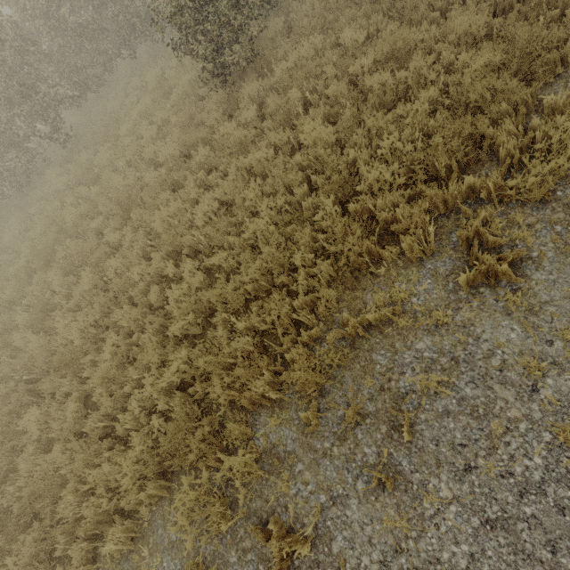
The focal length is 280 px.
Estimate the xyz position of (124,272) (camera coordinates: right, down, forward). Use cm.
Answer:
(-379, -28, 672)

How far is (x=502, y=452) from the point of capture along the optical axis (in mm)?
2646

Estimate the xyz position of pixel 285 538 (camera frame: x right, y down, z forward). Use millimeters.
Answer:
(5, 2629, 2957)

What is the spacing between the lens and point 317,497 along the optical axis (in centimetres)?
313

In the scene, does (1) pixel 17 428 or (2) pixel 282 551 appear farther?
(1) pixel 17 428

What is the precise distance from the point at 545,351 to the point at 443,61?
5200mm

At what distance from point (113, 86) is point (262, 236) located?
1380 centimetres

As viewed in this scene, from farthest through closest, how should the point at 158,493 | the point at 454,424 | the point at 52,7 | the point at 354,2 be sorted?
the point at 52,7 → the point at 354,2 → the point at 158,493 → the point at 454,424

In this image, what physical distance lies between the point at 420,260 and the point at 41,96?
14.4m

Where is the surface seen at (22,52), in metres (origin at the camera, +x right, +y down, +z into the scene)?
(-9.55, -8.48, 10.38)

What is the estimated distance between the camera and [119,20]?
446 inches

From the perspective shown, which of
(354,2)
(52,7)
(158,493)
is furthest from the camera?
(52,7)

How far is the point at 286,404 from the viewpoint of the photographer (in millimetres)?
3754

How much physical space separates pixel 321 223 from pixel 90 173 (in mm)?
9206

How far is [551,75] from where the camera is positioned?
416cm

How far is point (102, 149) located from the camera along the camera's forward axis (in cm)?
1004

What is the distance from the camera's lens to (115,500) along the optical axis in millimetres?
4133

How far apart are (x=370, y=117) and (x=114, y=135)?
974 centimetres

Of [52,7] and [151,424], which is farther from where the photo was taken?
[52,7]

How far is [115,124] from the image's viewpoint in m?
10.5

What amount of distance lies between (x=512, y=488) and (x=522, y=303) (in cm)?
178

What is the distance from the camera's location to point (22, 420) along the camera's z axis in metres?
5.45

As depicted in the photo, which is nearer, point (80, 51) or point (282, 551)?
point (282, 551)
